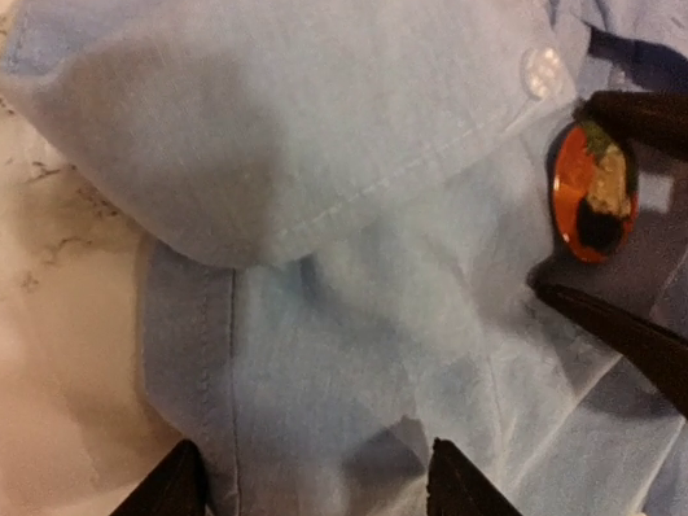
> Depth reading at the point at (469, 206)? Answer in inches. Just the number.
4.0
> Ranking the point at (653, 499) and the point at (429, 267) by distance from the camera, which comes out farther?
point at (653, 499)
> What's the camera depth reading for the point at (302, 34)? Answer in inches. Just the number.
2.4
> Guess how far the point at (546, 512) is from the lens. Answer in inches. Just the number.
5.3
